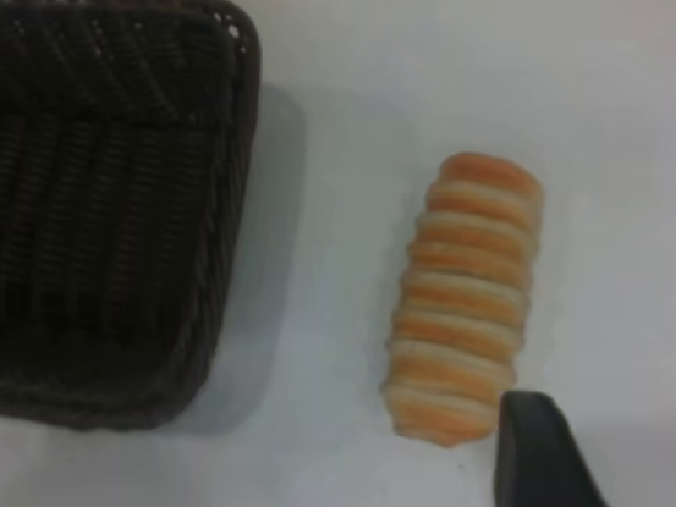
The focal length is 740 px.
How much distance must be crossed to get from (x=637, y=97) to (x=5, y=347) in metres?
0.37

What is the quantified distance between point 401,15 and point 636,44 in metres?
0.13

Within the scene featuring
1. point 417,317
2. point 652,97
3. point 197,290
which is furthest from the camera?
point 652,97

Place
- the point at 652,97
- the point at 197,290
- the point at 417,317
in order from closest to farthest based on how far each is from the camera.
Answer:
the point at 197,290
the point at 417,317
the point at 652,97

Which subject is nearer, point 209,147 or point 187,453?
point 187,453

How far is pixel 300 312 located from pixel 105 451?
0.12 metres

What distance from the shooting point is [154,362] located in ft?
1.30

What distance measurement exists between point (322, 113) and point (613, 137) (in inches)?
6.35

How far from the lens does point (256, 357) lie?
39.5 centimetres

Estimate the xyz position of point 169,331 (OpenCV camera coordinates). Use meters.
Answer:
(-0.091, 0.042, 0.402)

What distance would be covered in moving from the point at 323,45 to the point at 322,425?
22.3 cm

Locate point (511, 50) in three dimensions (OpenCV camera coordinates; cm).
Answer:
(9.9, -11.6, 43.0)

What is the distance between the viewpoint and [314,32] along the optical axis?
451mm

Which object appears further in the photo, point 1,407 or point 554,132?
point 554,132

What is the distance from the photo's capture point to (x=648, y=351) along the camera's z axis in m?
0.37

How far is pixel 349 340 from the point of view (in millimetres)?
391

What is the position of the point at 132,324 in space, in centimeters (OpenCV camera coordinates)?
(-11.2, 3.9, 40.7)

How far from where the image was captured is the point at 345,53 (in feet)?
1.46

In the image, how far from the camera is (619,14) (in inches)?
16.86

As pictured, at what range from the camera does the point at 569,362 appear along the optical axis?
374 mm

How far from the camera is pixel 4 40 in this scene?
15.48 inches

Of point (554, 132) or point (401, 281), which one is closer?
point (401, 281)

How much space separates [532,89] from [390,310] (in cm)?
15.0
